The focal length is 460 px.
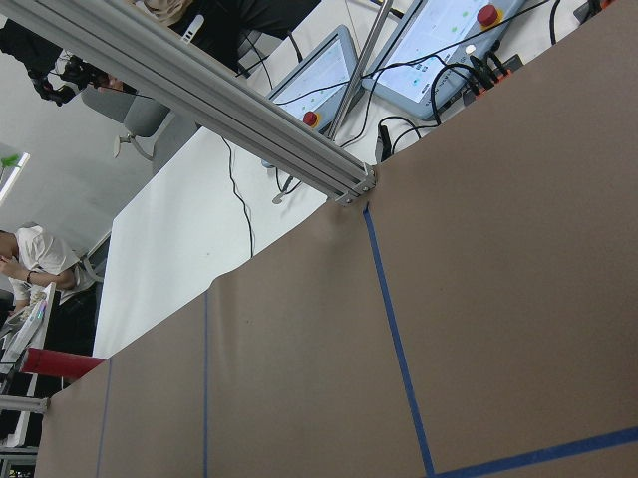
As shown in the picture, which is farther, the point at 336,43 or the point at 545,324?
the point at 336,43

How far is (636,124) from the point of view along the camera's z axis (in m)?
0.433

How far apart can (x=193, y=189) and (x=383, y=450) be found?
1002 mm

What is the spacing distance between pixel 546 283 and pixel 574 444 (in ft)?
0.470

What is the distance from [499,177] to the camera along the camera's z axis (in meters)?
0.519

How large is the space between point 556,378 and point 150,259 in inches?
48.21

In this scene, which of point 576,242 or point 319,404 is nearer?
point 576,242

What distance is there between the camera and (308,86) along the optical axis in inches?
40.22

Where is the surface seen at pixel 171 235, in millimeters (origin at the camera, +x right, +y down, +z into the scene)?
(-430, -5, 1342)

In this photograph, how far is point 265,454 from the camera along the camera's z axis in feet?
2.099

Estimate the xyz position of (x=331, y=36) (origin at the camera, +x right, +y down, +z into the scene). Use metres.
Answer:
(0.026, -0.443, 1.013)

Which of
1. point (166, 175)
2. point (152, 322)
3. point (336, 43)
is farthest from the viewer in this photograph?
point (166, 175)

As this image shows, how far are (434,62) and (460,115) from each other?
220mm

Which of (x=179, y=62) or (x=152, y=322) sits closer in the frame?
(x=179, y=62)

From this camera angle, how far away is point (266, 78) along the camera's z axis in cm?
124.9

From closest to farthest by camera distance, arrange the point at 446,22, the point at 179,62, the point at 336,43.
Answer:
the point at 179,62, the point at 446,22, the point at 336,43

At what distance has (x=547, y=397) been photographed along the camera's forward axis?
16.24 inches

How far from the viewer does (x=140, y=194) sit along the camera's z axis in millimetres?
1643

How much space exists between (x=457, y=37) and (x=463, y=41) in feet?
0.077

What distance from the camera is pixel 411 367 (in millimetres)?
520

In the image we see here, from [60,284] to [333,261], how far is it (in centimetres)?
210.4

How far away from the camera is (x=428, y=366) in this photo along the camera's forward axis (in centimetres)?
50.6

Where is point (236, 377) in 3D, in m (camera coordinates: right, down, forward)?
(-0.133, 0.226, 0.739)
